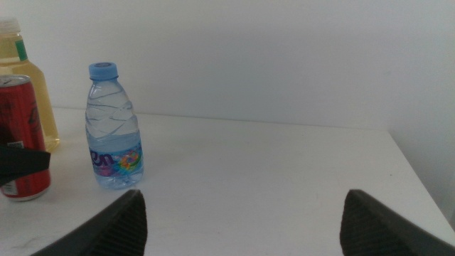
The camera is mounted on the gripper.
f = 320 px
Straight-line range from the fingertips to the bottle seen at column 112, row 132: 320 mm.
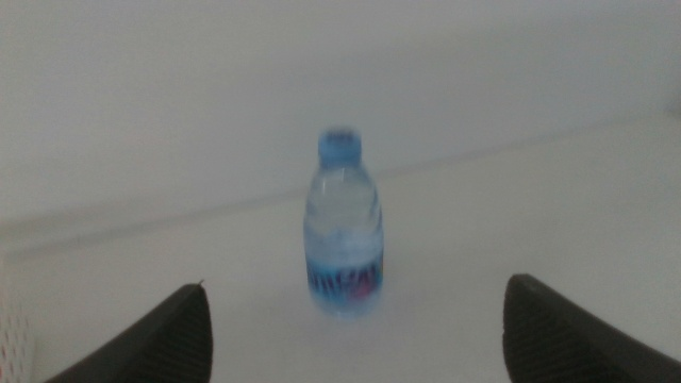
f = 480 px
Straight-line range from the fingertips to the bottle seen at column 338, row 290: 277 mm.
